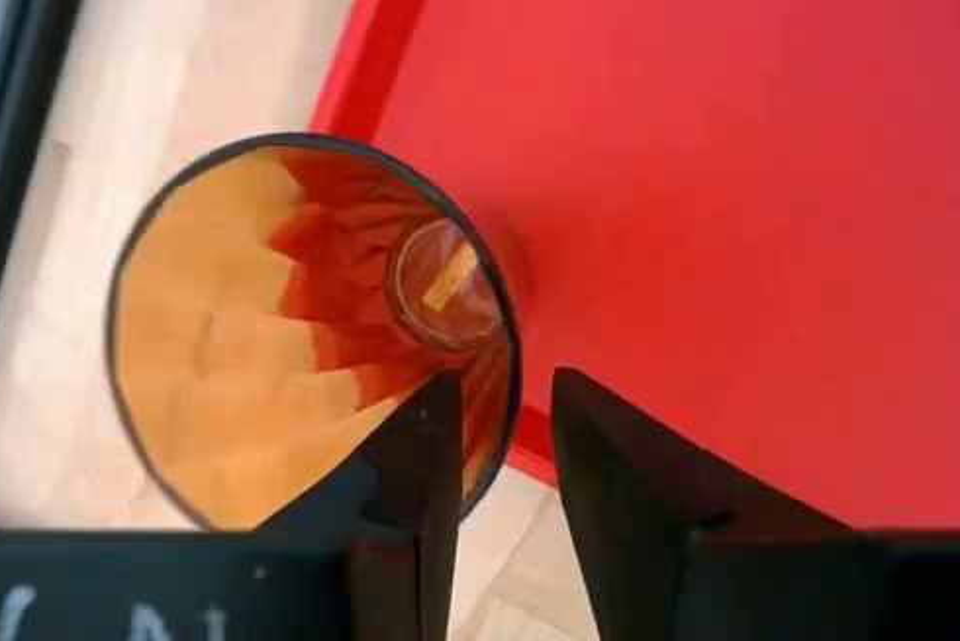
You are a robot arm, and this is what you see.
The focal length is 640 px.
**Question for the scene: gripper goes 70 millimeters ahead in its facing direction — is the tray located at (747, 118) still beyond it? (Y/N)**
Y

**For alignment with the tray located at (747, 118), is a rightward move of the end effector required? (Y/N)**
Y

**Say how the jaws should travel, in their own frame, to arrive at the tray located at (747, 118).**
105 millimeters to the right, 36 millimeters up, 159 millimeters forward

